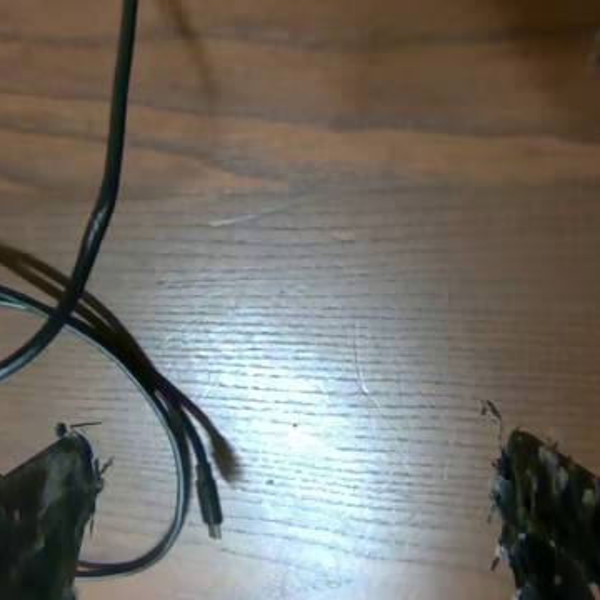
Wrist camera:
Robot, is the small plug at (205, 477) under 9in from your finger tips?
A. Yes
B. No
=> A
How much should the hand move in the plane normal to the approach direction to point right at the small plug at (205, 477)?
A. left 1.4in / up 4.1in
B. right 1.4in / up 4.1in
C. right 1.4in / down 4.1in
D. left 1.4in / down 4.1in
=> D
